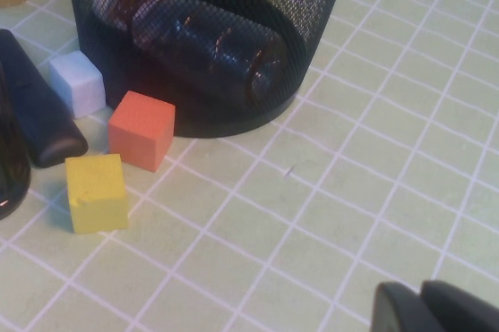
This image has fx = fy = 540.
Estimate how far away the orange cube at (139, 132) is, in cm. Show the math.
Real size ≈ 4.9 cm
Edge pixels: (129, 163), (151, 98)
Size in the image = √((151 − 129)² + (163 − 98)²) = 69 px
Depth = focal length × real size / size in the image = 540 × 4.9 / 69 = 38.3 cm
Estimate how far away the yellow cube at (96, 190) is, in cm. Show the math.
Real size ≈ 4.9 cm
Edge pixels: (92, 155), (101, 230)
Size in the image = √((101 − 92)² + (230 − 155)²) = 76 px
Depth = focal length × real size / size in the image = 540 × 4.9 / 76 = 34.8 cm
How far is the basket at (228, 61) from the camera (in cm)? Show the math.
Real size ≈ 16.1 cm
Edge pixels: (98, 68), (307, 68)
Size in the image = 307 − 98 = 209 px
Depth = focal length × real size / size in the image = 540 × 16.1 / 209 = 41.6 cm
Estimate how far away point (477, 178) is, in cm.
42.3
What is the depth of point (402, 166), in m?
0.424
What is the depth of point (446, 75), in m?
0.491
